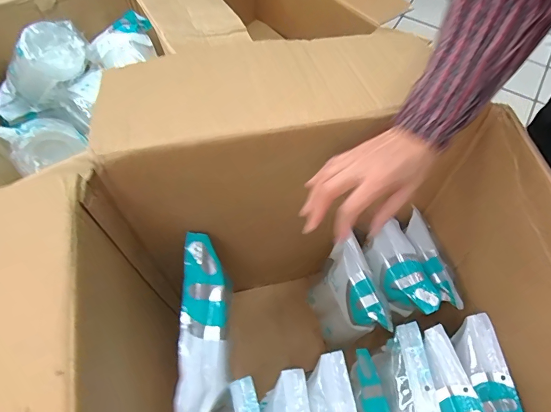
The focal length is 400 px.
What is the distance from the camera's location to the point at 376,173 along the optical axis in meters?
0.41

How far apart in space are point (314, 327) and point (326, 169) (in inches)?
21.77

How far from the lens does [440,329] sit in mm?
603

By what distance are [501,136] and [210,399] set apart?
52.2 cm

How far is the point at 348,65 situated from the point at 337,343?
0.53 metres

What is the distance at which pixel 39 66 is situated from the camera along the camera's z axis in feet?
3.09

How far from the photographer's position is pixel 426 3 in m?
1.78

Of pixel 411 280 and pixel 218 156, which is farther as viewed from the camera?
pixel 411 280

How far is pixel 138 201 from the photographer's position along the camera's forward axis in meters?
0.53

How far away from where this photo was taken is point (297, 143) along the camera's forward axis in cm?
50.2

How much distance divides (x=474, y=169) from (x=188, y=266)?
44.6cm

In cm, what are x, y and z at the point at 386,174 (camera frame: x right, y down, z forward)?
(11.6, -3.3, 40.8)

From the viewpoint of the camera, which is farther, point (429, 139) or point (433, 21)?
point (433, 21)

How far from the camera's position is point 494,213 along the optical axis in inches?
21.31

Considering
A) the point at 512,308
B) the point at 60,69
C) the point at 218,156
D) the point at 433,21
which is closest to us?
the point at 218,156

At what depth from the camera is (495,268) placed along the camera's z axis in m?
0.57

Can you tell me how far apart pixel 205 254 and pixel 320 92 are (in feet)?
1.03

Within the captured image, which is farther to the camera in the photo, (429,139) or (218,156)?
(218,156)

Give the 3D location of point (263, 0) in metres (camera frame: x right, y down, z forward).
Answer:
(-0.044, -0.838, 1.648)

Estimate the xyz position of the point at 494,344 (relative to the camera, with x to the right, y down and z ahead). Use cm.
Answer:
(34.0, 21.5, 58.4)

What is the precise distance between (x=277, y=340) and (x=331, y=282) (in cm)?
24.6

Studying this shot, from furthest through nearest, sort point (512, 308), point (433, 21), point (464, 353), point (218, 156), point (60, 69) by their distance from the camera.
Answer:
point (433, 21) > point (60, 69) > point (464, 353) > point (512, 308) > point (218, 156)

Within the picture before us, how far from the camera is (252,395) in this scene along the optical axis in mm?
585
